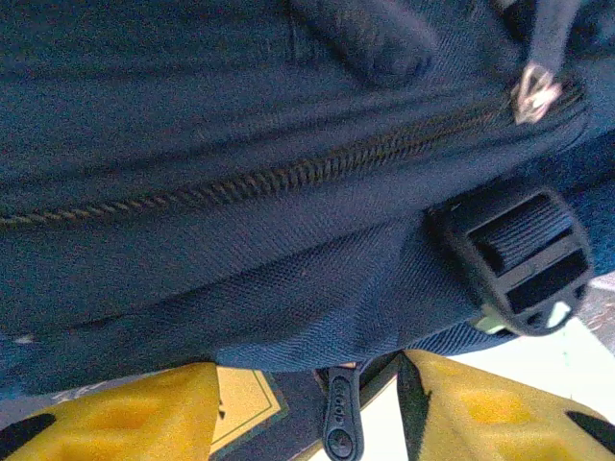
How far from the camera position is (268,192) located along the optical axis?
0.228 feet

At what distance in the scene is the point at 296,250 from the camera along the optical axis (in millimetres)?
74

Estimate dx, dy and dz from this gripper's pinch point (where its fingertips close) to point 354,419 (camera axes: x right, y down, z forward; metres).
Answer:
(0.015, 0.026, 0.028)

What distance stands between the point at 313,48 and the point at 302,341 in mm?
59

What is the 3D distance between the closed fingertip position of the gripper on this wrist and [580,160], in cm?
9.1

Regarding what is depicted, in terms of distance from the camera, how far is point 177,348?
0.252 feet

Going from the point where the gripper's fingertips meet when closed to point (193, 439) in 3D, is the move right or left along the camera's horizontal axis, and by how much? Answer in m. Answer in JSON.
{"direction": "left", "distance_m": 0.023}

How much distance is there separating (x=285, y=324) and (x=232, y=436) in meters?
0.065

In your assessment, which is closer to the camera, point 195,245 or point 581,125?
point 195,245

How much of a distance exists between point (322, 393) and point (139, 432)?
77mm

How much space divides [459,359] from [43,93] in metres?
0.154

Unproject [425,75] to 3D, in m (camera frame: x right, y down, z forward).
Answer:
(0.024, -0.031, 0.075)

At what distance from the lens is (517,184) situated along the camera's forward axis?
88 millimetres

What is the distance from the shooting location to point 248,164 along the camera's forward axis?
2.66 inches

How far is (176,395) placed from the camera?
0.072 metres

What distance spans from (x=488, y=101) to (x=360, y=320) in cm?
5.4

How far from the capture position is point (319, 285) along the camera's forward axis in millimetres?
81

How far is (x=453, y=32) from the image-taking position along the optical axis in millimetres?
77

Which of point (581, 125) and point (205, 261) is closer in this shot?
point (205, 261)

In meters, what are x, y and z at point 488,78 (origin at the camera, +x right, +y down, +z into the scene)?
(0.039, -0.032, 0.079)

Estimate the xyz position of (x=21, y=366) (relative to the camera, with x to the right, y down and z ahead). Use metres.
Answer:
(-0.054, 0.026, 0.072)

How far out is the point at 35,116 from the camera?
6.1 cm

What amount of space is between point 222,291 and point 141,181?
0.027 m

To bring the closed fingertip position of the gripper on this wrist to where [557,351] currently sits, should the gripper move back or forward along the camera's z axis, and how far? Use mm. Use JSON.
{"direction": "forward", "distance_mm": 62}
